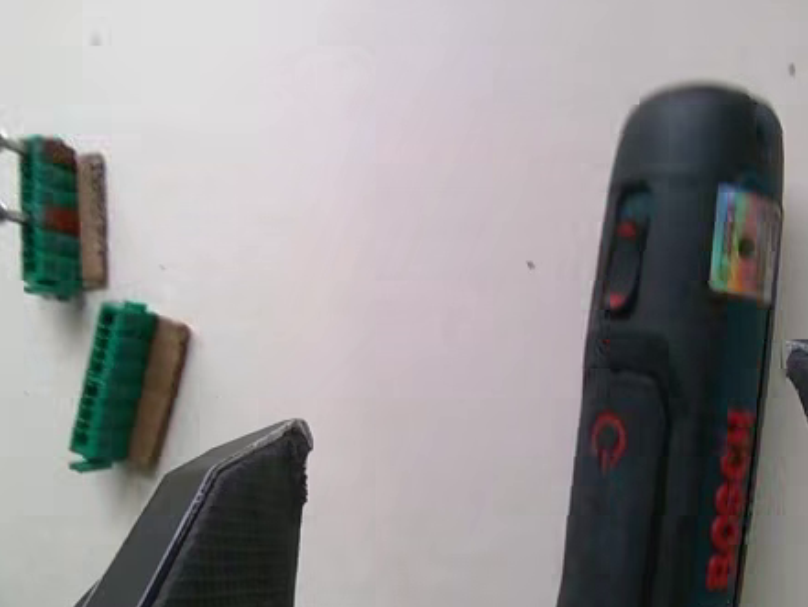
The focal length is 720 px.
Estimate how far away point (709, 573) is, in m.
0.139
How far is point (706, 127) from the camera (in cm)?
14.1
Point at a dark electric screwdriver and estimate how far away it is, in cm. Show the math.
Position in the image: (682, 296)
Endpoints: (583, 405), (758, 427)
Size in the image = √((758 − 583)² + (427 − 405)²) = 176 px
True size ≈ 3.5 cm
Depth = focal length × true size / size in the image = 720 × 3.5 / 176 = 14.3 cm
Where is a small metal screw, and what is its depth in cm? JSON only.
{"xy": [2, 143], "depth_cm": 22.6}
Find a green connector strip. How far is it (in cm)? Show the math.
Position in the image: (123, 332)
Endpoints: (94, 468), (130, 304)
Size in the image = √((130 − 94)² + (468 − 304)²) = 168 px
True size ≈ 5.0 cm
Depth = focal length × true size / size in the image = 720 × 5.0 / 168 = 21.4 cm
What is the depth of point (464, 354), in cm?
18.6
